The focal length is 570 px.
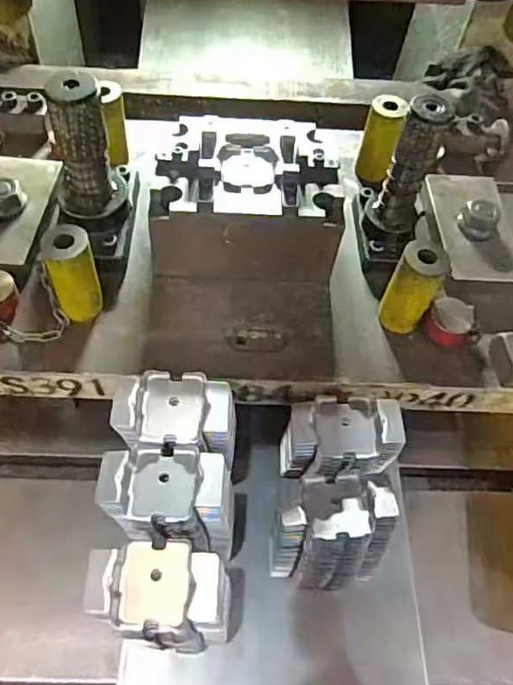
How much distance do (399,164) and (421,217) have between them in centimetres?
13.7

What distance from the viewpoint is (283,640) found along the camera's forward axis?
542 mm

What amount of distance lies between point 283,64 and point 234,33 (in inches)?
5.00

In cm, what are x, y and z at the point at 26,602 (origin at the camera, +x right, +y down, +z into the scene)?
(-21.2, 23.2, 55.4)

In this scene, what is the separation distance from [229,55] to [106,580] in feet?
3.48

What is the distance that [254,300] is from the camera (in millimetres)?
573

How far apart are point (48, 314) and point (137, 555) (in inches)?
9.46

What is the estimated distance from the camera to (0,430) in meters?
0.62

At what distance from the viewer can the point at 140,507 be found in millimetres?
430

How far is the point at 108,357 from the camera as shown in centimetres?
52.6

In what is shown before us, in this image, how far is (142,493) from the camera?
17.10 inches

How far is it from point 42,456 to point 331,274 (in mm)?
359

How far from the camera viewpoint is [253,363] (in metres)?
0.54

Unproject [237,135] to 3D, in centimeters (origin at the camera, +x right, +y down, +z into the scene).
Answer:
(-1.9, -21.1, 55.8)

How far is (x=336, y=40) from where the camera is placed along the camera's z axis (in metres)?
1.16

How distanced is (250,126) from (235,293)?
17.0cm

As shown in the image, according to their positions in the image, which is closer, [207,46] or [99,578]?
[99,578]

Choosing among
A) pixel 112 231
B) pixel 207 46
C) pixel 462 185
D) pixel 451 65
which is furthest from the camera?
pixel 207 46

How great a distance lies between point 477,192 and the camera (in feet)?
2.13

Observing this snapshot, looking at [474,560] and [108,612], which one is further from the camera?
[474,560]

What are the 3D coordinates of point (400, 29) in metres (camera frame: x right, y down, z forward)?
(0.303, -0.664, 1.145)

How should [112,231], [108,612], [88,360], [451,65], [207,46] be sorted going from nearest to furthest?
[108,612], [88,360], [112,231], [451,65], [207,46]
